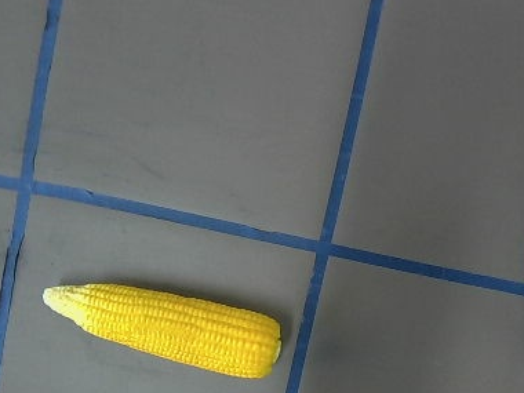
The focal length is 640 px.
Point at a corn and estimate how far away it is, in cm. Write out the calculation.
Location: (215, 337)
Opposite edges: (43, 295), (279, 352)
Size in the image = √((279 − 43)² + (352 − 295)²) = 243 px
Physical size ≈ 18.6 cm
Depth = focal length × physical size / size in the image = 640 × 18.6 / 243 = 49.0 cm
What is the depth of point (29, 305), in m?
0.513
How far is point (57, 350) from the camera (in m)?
0.518
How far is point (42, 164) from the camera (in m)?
0.501
